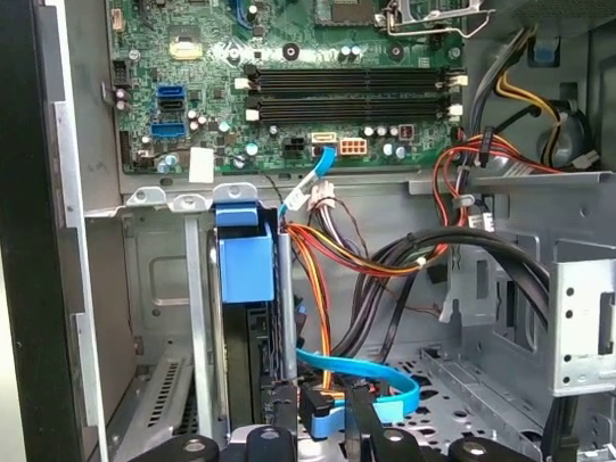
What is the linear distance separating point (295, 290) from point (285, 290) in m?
0.152

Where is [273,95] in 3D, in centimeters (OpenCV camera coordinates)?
(-2.4, -9.6, 31.9)

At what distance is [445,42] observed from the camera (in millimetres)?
337

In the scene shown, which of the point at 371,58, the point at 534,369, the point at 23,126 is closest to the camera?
the point at 23,126

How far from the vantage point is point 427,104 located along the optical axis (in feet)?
1.099

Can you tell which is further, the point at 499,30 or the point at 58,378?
the point at 499,30

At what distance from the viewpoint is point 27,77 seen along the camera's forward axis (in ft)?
0.493

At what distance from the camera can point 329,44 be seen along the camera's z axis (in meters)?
0.326

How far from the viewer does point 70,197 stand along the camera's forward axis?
161 millimetres

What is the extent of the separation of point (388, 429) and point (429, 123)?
0.269m

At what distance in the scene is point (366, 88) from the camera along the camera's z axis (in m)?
0.328

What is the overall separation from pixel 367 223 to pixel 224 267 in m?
0.192

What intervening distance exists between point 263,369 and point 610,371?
0.160 metres

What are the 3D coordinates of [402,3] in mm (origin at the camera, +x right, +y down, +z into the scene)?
(67, -160, 323)

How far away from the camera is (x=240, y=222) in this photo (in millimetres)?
177

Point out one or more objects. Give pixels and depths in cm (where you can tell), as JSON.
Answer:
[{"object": "disk", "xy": [246, 265], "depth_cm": 18.5}, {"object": "flat blue cable", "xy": [368, 370]}]

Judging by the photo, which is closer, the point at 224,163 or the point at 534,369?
the point at 534,369

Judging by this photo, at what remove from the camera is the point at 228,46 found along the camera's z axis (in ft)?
1.034
